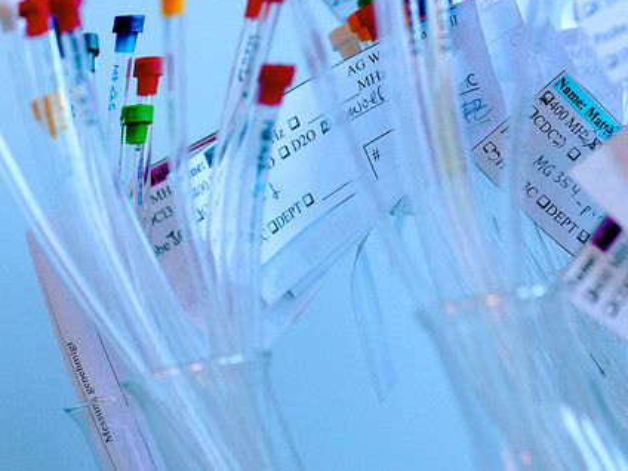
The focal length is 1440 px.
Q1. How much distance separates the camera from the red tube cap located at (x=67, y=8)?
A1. 13.7 in

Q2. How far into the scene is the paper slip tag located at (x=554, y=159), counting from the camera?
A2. 15.7 in

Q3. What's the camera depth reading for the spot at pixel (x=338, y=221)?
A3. 16.2 in

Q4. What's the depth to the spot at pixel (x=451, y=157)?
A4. 12.9 in

